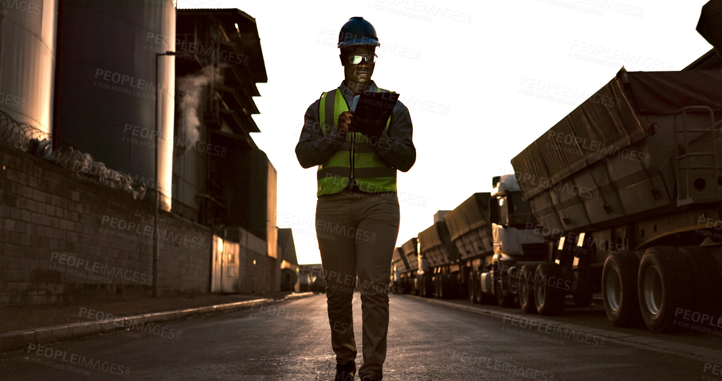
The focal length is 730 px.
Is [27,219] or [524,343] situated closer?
[524,343]

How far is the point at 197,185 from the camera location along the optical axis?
43.8 metres

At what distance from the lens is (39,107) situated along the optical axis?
17.3 m

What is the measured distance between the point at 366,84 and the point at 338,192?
2.31 feet

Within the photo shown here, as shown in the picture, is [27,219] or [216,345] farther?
[27,219]

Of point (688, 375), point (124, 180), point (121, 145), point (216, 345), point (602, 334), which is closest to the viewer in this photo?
point (688, 375)

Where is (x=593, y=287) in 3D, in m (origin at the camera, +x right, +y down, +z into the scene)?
(4.63, 1.94, 14.33)

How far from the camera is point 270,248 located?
6372cm

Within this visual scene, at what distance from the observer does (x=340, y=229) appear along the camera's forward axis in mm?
4456

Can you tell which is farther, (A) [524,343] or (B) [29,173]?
(B) [29,173]

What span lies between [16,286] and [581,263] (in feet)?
34.8

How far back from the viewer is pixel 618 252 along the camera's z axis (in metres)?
11.3

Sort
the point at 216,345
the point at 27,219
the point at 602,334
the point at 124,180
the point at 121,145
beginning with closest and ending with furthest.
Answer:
1. the point at 216,345
2. the point at 602,334
3. the point at 27,219
4. the point at 124,180
5. the point at 121,145

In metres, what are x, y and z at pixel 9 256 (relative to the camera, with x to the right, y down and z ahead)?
(-6.22, 1.17, 12.94)

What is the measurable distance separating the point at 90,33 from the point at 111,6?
1.83m

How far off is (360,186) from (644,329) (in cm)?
794

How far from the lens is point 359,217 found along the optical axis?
437cm

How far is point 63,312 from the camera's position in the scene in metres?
13.2

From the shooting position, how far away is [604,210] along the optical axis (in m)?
12.4

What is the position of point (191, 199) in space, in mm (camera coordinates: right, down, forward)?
(-9737, 508, 41931)

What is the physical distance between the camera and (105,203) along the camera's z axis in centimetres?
1838

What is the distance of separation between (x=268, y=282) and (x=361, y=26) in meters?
60.9

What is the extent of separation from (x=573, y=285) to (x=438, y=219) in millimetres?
26218
